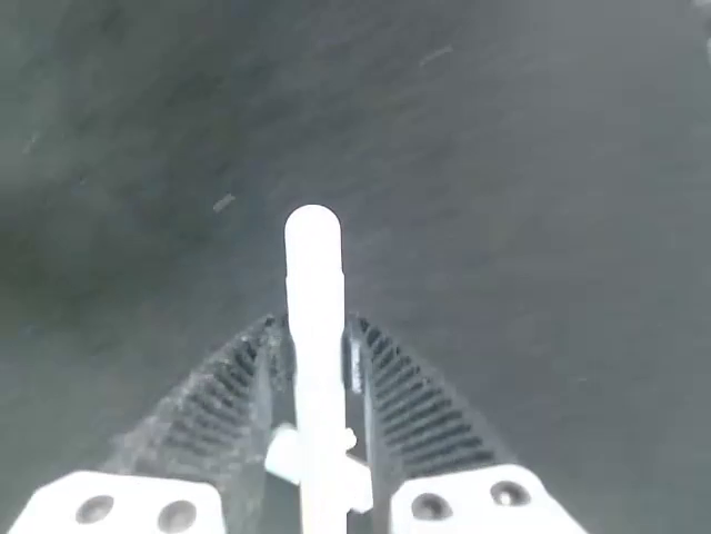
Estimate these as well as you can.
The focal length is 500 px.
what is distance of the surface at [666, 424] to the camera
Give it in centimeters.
31.8
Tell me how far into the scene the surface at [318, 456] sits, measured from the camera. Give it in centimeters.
14.0
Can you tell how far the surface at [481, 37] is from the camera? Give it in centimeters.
29.6
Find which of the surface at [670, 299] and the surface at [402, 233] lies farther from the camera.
surface at [670, 299]
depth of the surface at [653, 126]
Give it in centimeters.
33.3
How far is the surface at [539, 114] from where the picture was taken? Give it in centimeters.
30.5
